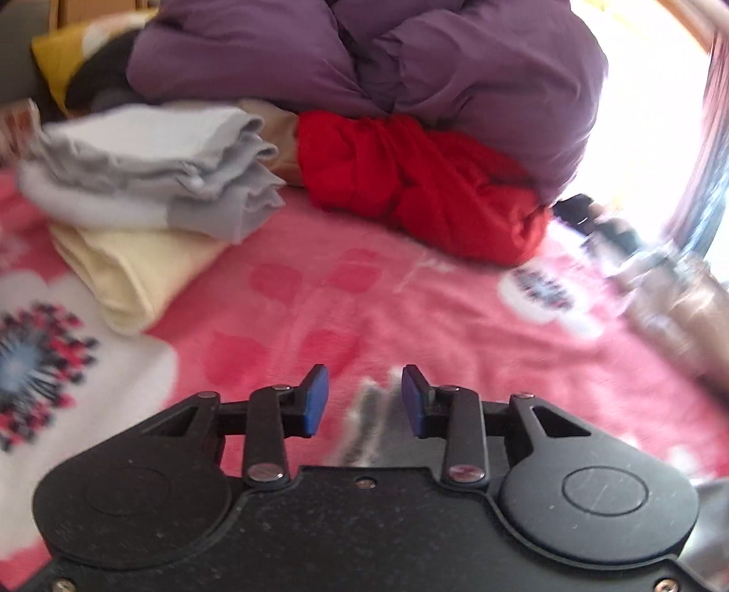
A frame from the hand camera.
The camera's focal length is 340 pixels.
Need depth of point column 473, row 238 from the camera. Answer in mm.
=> 401 mm
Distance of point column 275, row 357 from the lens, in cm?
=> 20.9 cm
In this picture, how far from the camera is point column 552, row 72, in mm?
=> 320 mm
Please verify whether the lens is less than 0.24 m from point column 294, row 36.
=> no
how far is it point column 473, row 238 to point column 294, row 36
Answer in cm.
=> 33.6 cm
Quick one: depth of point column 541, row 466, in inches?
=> 2.3 in
